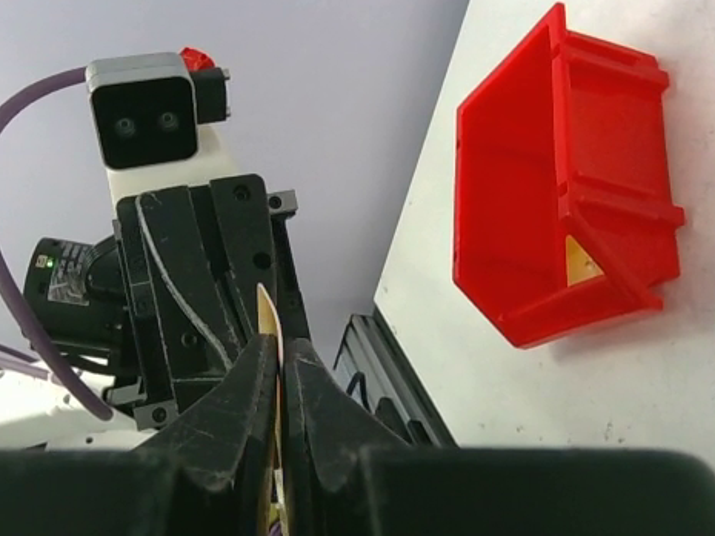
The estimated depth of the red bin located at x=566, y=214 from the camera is 302 millimeters.
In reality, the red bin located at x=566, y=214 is 131 millimeters wide.
